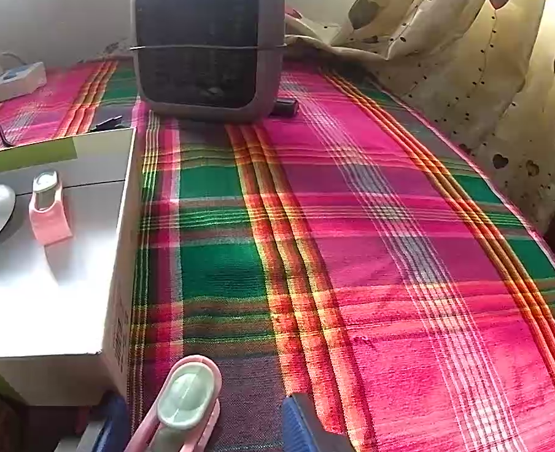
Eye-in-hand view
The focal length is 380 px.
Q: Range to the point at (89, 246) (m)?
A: roughly 0.168 metres
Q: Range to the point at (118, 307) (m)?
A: roughly 0.115 metres
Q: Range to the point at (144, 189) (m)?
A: roughly 0.213 metres
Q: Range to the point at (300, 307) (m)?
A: roughly 0.157 metres
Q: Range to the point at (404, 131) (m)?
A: roughly 0.337 metres
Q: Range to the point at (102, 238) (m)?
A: roughly 0.173 metres
